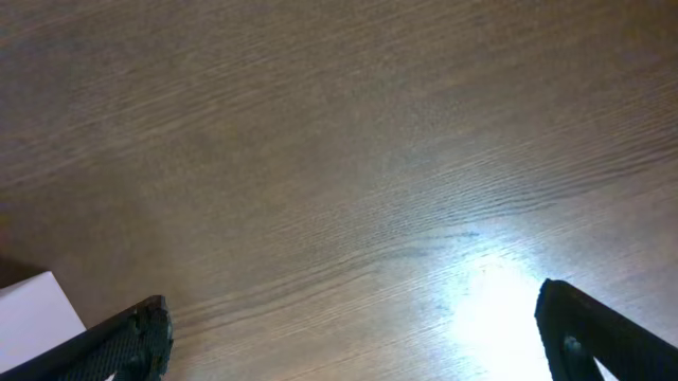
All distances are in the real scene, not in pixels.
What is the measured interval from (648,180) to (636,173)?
16 mm

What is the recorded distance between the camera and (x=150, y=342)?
0.279 ft

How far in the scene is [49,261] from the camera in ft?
0.928

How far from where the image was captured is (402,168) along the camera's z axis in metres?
0.293

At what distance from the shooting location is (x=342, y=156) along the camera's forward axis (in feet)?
0.942

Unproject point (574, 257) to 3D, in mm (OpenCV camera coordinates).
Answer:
(226, 65, 323)

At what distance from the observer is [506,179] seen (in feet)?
0.994

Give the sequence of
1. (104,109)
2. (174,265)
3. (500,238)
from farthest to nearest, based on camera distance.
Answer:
(500,238) > (174,265) > (104,109)

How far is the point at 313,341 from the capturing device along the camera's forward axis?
0.316m

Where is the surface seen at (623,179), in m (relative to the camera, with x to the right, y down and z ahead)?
(0.264, -0.009, 0.312)

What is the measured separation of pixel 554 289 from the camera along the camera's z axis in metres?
0.082

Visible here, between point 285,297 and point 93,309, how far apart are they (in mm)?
165

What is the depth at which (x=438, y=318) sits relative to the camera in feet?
1.058

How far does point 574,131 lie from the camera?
300 millimetres

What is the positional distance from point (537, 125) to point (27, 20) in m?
0.409

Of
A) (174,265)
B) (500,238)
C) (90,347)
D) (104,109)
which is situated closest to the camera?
(90,347)

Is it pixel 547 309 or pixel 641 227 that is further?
pixel 641 227

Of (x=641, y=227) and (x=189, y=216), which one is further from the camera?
(x=641, y=227)

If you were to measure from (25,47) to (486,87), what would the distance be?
1.175ft

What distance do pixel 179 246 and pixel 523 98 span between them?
318 mm

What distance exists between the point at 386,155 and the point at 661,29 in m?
0.257

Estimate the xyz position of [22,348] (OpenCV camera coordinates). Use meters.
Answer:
(-0.210, 0.107, 0.229)
